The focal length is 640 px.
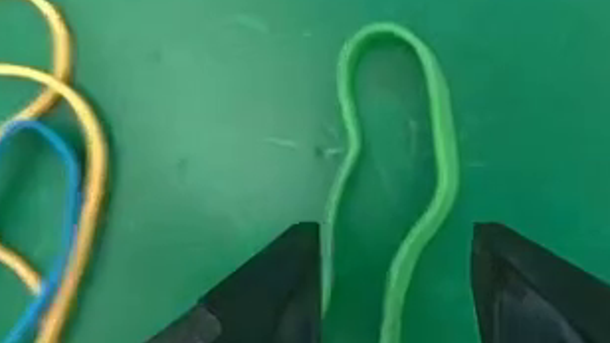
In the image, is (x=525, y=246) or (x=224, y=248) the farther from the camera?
(x=224, y=248)

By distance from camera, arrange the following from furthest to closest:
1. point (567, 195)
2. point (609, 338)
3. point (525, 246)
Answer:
point (567, 195) > point (525, 246) > point (609, 338)

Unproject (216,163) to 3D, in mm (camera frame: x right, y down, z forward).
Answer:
(-18, -2, 134)

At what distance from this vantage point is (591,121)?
12.2 centimetres

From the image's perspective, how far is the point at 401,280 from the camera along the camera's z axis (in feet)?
0.413

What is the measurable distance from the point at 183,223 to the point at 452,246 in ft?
0.180

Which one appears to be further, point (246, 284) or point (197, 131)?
point (197, 131)

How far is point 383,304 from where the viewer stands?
127mm

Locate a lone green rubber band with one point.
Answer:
[393,177]

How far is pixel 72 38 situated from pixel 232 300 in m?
0.088

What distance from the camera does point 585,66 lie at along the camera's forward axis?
12.2 cm

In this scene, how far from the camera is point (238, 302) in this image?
76 mm

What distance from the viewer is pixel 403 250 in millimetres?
126

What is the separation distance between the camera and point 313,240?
0.099 metres

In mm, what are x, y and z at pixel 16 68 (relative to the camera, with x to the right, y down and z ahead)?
(-61, -22, 138)

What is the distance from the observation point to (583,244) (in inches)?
4.76

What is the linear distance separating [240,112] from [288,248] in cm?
4.7
